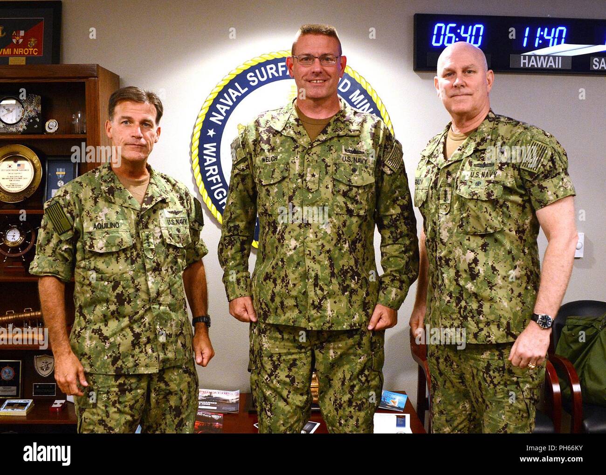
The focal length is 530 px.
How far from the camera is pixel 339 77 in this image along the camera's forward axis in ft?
6.40

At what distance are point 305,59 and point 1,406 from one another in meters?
2.61

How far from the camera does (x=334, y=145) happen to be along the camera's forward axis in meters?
1.94

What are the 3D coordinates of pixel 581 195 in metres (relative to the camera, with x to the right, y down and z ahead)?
(1.68, -0.25, 3.20)

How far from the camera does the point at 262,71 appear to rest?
3.10 m

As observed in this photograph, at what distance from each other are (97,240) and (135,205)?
0.18m

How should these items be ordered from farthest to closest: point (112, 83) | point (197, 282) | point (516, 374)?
point (112, 83) → point (197, 282) → point (516, 374)

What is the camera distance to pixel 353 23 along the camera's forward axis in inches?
122

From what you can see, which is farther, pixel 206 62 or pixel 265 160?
pixel 206 62

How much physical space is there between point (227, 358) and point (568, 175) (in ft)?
7.31

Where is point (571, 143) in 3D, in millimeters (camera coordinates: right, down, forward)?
(1619, -569, 3199)

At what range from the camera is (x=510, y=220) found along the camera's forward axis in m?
1.81

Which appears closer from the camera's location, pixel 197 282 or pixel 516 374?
pixel 516 374

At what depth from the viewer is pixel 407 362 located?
3.30 m

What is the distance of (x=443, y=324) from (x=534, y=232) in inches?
17.9

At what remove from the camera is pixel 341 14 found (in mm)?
3104

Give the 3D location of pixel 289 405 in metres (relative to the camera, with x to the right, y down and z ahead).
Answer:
(-0.05, 0.60, 1.90)

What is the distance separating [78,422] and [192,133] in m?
1.77

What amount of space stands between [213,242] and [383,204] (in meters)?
1.49

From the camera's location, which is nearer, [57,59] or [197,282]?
[197,282]

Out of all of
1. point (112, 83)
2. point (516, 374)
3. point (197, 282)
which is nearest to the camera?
point (516, 374)

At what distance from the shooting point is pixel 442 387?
1.99m

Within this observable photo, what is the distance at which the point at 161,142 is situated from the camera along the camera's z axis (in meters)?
3.15
